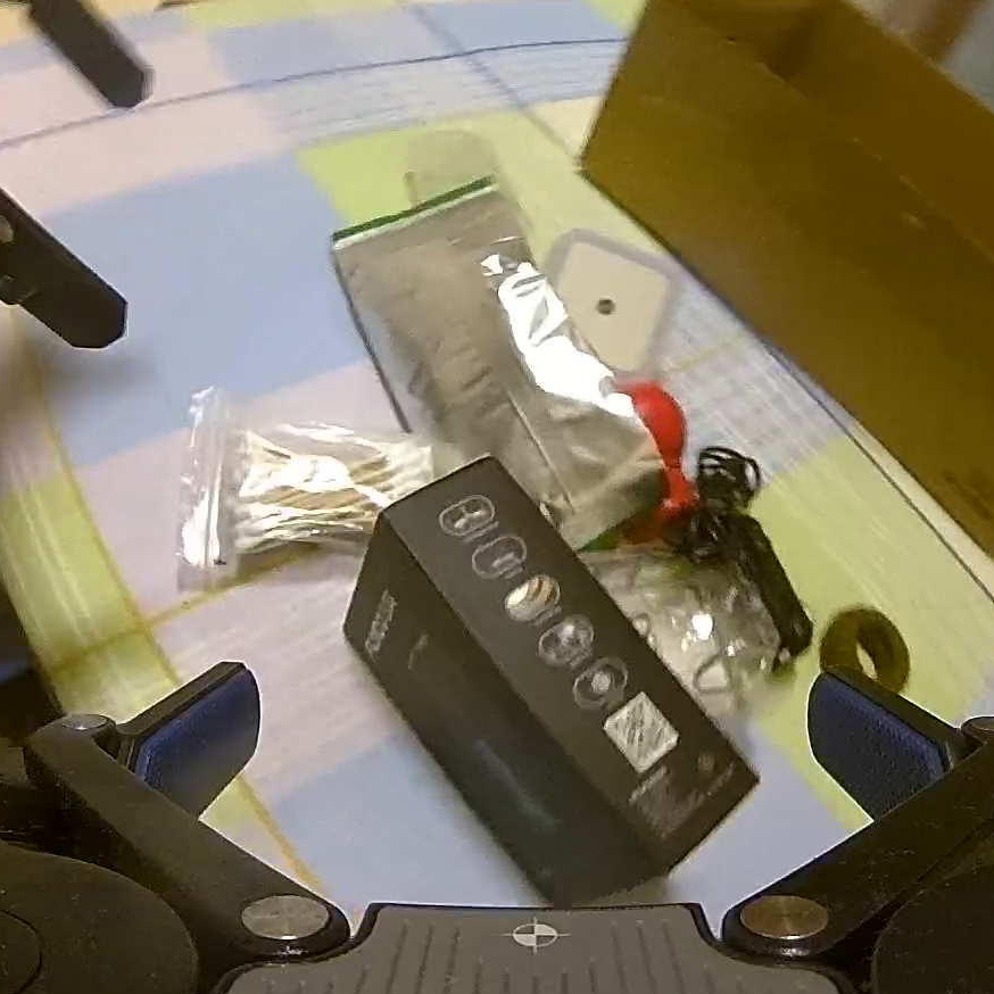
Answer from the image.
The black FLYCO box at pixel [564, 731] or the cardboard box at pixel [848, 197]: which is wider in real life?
cardboard box
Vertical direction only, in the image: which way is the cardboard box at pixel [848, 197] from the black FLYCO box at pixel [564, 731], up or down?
up
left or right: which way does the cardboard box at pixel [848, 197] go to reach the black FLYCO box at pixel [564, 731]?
left
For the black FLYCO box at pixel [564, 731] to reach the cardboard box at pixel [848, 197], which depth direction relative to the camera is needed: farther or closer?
farther
